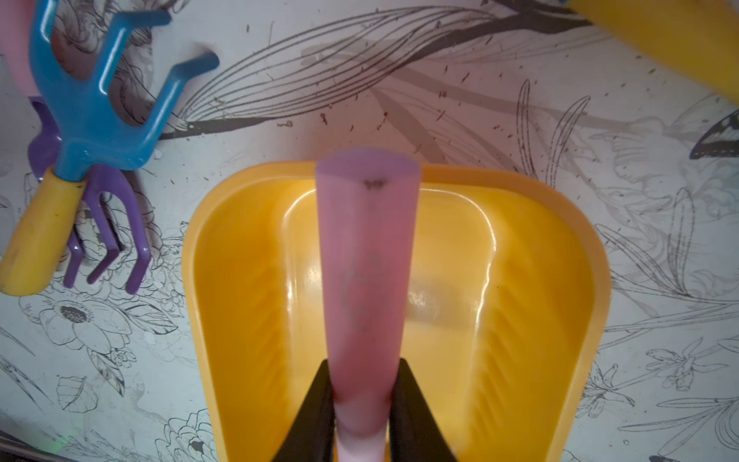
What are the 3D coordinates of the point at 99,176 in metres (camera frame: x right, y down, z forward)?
(-0.169, -0.030, 0.166)

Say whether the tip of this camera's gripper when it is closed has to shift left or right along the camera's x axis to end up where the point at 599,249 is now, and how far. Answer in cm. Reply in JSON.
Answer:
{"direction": "right", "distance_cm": 7.8}

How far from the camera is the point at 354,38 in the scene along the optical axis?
134mm

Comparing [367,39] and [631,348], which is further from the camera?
[631,348]

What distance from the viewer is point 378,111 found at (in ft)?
0.47

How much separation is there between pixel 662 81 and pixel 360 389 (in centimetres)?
18.7

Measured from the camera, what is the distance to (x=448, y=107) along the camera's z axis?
13.8 cm

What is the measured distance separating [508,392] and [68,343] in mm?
347

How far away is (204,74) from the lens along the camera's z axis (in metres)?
0.15

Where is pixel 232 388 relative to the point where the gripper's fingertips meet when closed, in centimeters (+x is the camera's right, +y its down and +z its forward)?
(-7.0, 2.9, 4.2)

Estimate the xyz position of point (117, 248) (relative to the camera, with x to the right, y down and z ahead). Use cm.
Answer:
(-17.9, 1.5, 18.9)

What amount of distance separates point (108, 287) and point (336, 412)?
0.747 ft

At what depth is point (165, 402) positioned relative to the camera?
9.17 inches

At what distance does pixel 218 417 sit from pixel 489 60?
0.22 metres

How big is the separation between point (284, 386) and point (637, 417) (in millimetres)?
251

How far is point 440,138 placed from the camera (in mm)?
143

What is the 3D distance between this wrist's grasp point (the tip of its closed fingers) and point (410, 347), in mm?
96

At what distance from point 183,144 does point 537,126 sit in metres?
0.20

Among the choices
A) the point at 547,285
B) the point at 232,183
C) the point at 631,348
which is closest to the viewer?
the point at 232,183

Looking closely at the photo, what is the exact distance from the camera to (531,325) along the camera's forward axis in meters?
0.13

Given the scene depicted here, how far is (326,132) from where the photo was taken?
149 millimetres

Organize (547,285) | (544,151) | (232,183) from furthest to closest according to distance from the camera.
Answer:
(544,151) > (547,285) > (232,183)

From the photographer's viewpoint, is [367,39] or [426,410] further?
[367,39]

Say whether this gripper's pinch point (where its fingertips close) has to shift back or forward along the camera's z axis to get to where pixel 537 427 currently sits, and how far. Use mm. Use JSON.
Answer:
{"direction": "forward", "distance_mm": 26}

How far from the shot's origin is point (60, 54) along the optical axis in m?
0.16

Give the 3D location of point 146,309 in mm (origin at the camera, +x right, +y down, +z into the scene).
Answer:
(-170, 61, 204)
